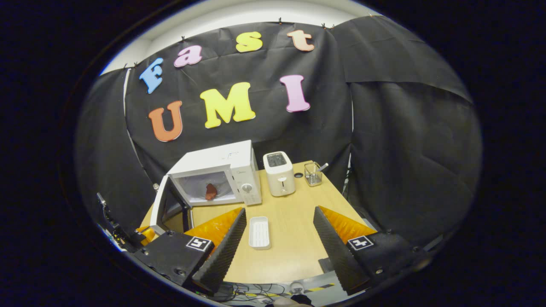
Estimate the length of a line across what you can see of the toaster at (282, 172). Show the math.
True span: about 12.4 cm
Edges: (266, 176), (293, 171)
Span in the image = sqrt((293 - 266)^2 + (176 - 171)^2) = 27 px
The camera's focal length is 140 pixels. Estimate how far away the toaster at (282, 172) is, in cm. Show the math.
Depth = focal length * true span / span in the image = 140 * 12.4 / 27 = 64.3 cm
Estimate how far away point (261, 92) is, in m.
0.845
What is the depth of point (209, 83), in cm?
75.3
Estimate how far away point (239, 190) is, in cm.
55.5
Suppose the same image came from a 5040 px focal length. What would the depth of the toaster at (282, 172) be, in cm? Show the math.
Depth = focal length * true span / span in the image = 5040 * 12.4 / 27 = 2314.7 cm
